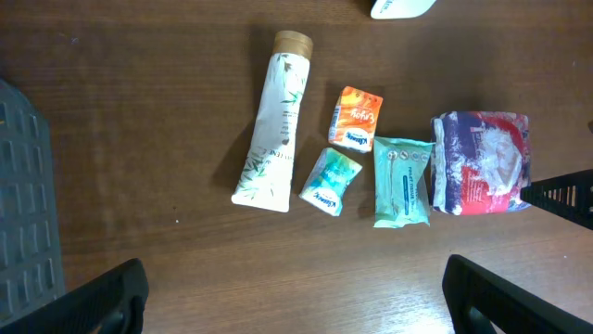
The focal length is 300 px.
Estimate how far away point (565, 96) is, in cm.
49.6
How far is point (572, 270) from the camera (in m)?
0.48
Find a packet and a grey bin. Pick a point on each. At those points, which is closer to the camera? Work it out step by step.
Packet: at (336, 170), depth ≈ 36.7 cm
Grey bin: at (31, 273), depth ≈ 26.3 cm
Comparison: 26.3 < 36.7
Closer: grey bin
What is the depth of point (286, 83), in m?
0.35
